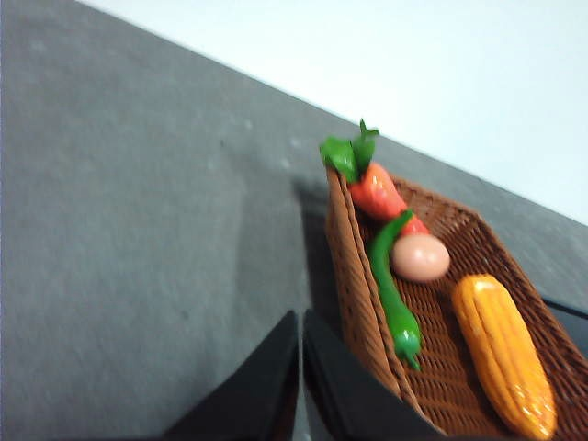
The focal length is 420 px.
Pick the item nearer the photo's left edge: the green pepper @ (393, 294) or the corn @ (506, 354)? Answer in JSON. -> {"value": "the green pepper"}
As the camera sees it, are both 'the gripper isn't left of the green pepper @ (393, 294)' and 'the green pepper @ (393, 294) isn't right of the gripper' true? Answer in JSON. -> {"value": "no"}
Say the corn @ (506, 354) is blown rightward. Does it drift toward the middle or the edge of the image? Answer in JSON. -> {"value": "the edge"}
